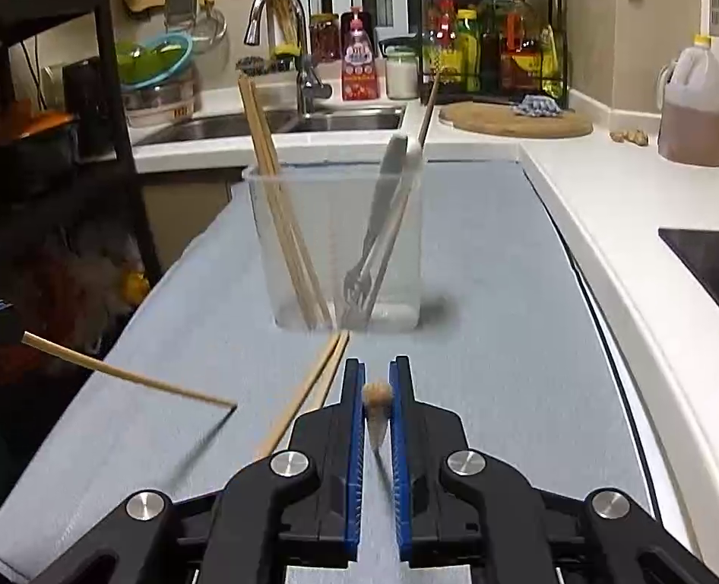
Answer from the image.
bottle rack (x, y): (490, 22)
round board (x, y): (517, 119)
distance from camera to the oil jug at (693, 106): 24.7 inches
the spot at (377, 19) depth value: 50.7 inches
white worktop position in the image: (627, 220)
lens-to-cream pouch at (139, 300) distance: not in view
